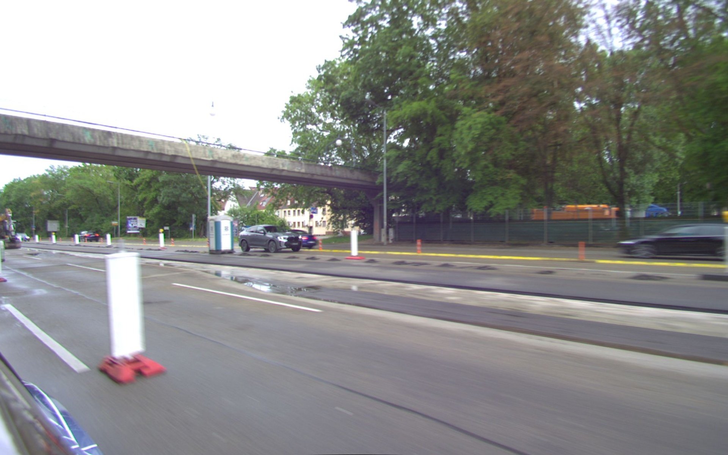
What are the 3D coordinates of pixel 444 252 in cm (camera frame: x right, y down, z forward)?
(483, 142, 2123)

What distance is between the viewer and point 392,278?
10539 mm

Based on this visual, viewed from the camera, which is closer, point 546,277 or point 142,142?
point 546,277

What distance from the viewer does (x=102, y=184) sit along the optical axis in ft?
236

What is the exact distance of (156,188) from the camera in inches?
2277

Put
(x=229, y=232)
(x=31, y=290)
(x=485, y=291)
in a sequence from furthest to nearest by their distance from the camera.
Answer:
(x=229, y=232), (x=31, y=290), (x=485, y=291)

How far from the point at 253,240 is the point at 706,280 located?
20838mm

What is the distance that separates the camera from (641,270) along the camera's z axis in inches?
418

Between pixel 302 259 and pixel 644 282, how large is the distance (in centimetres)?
1281

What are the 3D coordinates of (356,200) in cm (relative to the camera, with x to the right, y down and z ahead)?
(-28, -347, 5233)

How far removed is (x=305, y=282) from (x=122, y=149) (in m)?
11.9

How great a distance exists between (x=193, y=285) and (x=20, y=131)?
10.4m

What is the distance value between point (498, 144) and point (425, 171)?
622 centimetres

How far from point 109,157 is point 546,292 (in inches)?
720

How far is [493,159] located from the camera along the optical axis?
25.1 m

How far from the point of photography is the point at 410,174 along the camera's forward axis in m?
26.3

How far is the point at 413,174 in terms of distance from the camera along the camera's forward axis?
26.7 metres

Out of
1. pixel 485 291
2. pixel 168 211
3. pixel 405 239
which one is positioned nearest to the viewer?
pixel 485 291

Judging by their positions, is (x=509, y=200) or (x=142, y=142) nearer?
(x=142, y=142)

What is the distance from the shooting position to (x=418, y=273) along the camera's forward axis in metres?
11.3

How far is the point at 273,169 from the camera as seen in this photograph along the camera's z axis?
76.3 ft

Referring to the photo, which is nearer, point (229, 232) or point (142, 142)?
point (142, 142)

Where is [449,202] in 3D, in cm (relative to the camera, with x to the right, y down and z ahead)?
(651, -166, 2691)
